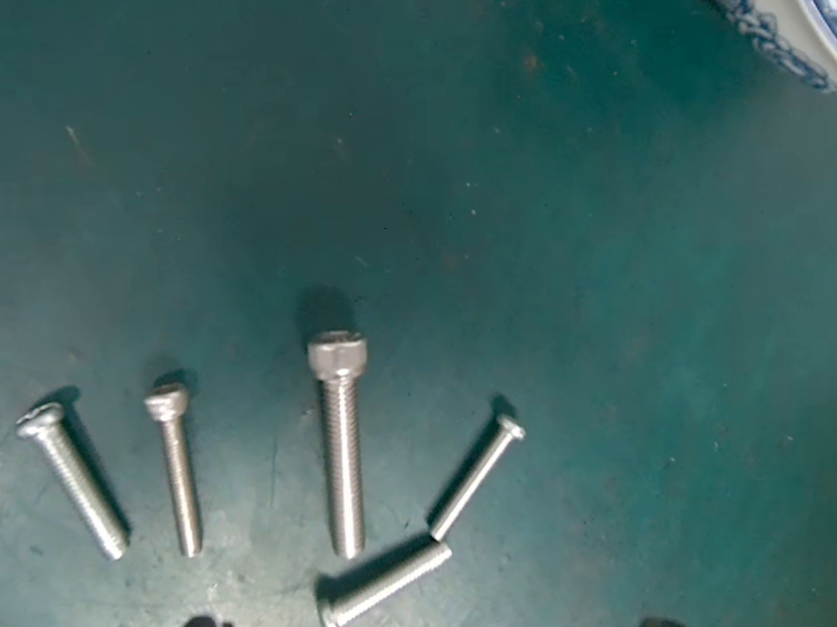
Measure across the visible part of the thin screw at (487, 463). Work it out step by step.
Physical size ≈ 3.2 cm
Edge pixels: (439, 539), (515, 420)
Size in the image = √((515 - 439)² + (539 - 420)²) = 141 px
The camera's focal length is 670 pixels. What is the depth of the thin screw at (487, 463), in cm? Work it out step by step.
Distance from the camera = focal length · physical size / size in the image = 670 · 3.2 / 141 = 15.2 cm
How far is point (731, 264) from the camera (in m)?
0.182
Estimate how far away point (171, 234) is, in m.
0.140
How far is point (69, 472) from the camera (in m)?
0.136
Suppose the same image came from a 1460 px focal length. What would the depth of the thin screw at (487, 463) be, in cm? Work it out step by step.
Distance from the camera = focal length · physical size / size in the image = 1460 · 3.2 / 141 = 33.1 cm
